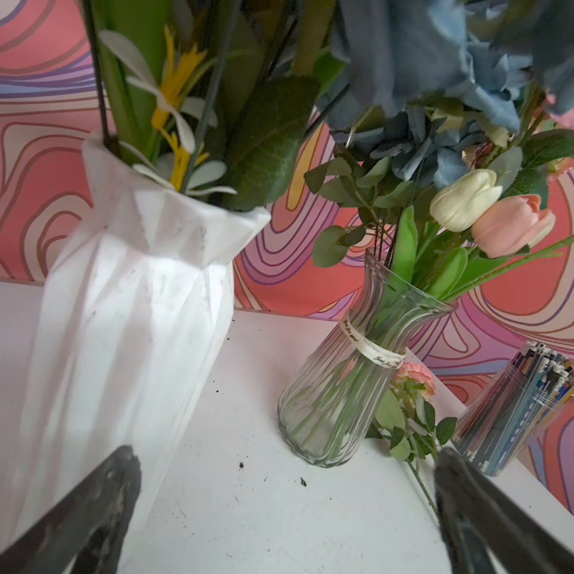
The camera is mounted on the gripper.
### If this photo were flipped left to right, would the cream ribbon @ (376, 353) appear to the right or left of the tall white faceted vase @ (137, 312)?
Left

### If someone who confuses left with right were asked to point at the object on the left here, which would they point at, the small pink bloom @ (513, 224) or the cream ribbon @ (376, 353)?
The small pink bloom

### Stitching this image onto the right end of a panorama, would the small pink bloom @ (513, 224) sit nearer the stitch line than the far edge?
No

### Scanning upward from the bottom edge of the image, which of the cream ribbon @ (376, 353) or the small pink bloom @ (513, 224) do you hit first?
The cream ribbon

### If they were exactly equal in size, which would fill more of the frame: the tall white faceted vase @ (137, 312) or the cream ribbon @ (376, 353)?
The tall white faceted vase

